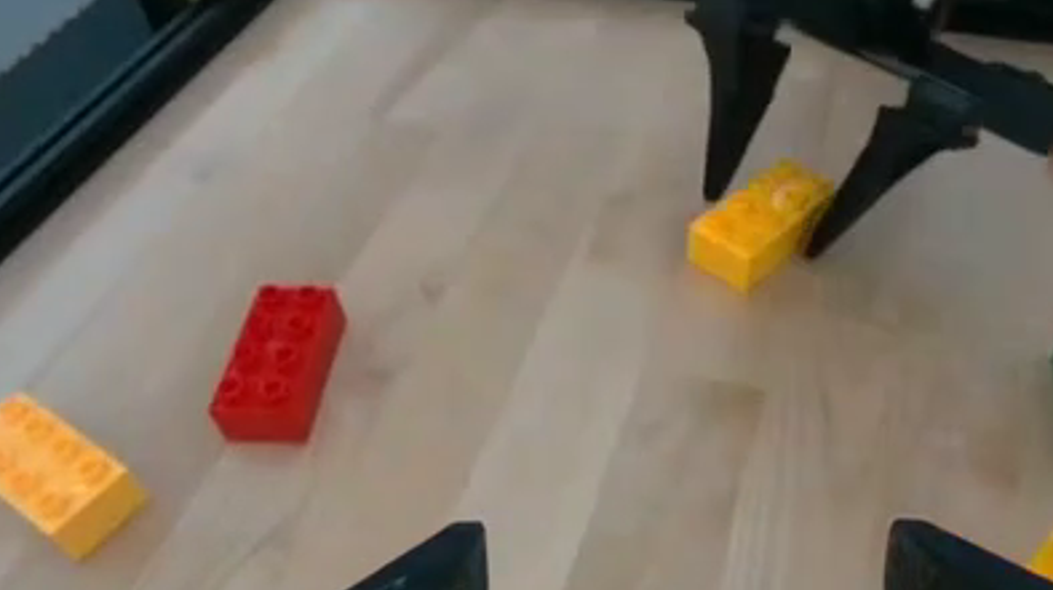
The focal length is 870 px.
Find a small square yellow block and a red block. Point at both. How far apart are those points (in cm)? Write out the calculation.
Small square yellow block: at (68, 484), depth ≈ 29.8 cm
Red block: at (268, 391), depth ≈ 31.9 cm
Difference in the image plane ≈ 7.0 cm
Depth difference = 31.9 - 29.8 = 2.1 cm
Total distance = √(difference in the image plane² + depth difference²) = √(7.0² + 2.1²) = 7.3 cm
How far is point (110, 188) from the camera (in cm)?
42.7
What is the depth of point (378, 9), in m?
0.524
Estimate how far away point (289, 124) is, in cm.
45.5
